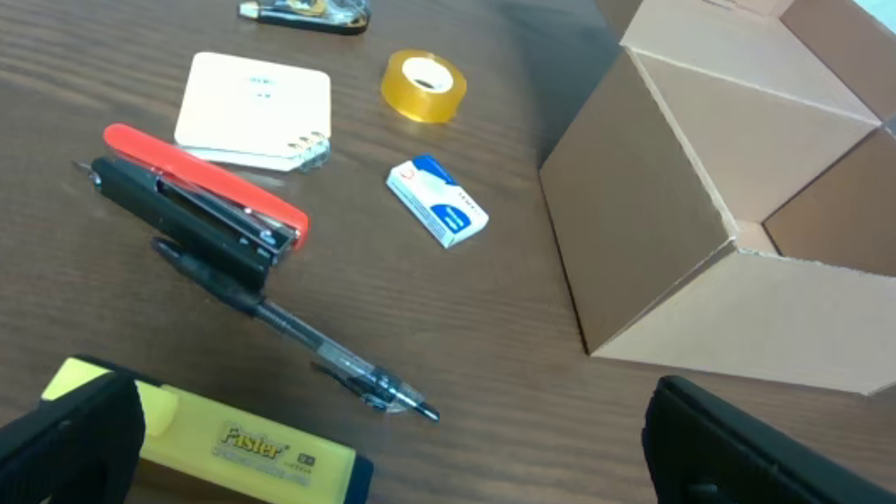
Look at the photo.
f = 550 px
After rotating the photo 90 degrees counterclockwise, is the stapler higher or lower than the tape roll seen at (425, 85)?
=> Lower.
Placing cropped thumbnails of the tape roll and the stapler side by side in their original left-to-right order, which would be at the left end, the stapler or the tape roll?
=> The stapler.
